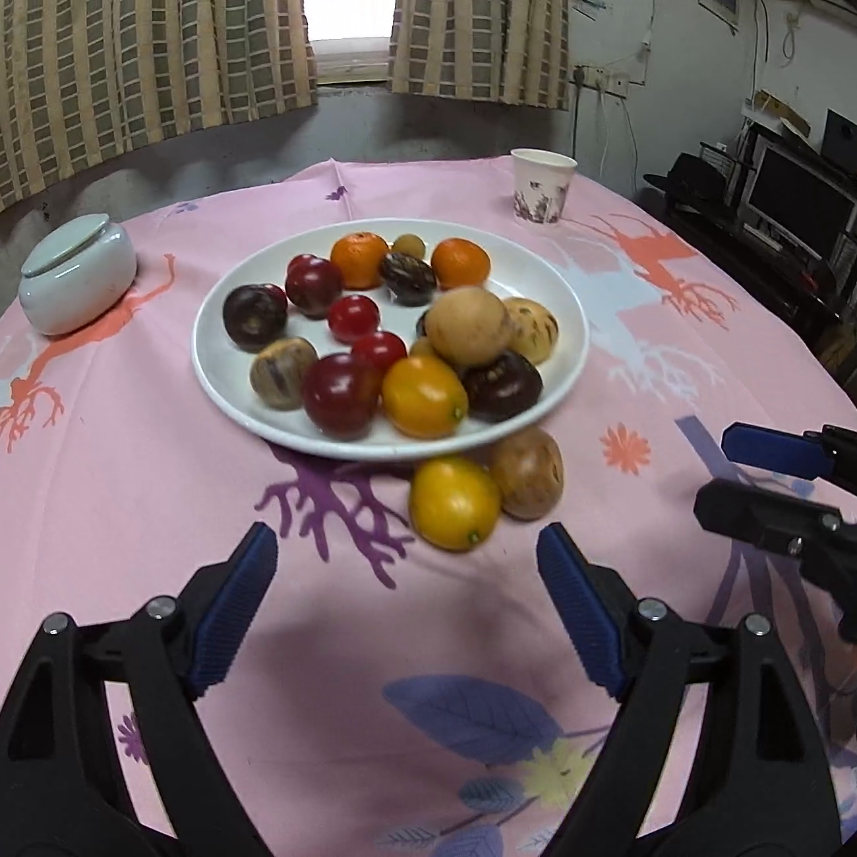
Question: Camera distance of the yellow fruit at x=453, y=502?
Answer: It's 0.154 m away.

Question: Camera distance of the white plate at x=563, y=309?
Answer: It's 0.254 m away.

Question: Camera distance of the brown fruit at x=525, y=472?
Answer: It's 0.168 m away.

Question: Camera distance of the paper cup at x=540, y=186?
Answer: It's 0.353 m away.

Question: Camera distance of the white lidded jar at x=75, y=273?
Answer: It's 0.256 m away.

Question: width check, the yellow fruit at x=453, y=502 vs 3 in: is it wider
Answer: no

